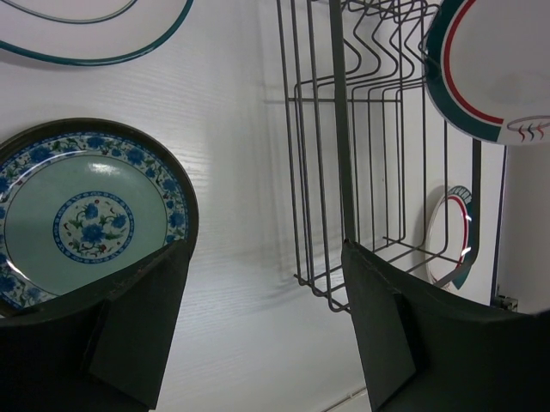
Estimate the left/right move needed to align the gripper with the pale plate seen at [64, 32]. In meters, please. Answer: left: 0.137
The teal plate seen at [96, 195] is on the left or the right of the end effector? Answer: left
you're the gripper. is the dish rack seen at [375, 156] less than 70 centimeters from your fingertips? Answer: yes
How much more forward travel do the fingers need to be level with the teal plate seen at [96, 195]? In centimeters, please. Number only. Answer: 8.3
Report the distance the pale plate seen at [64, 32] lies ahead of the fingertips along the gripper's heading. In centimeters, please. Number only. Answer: 15.4
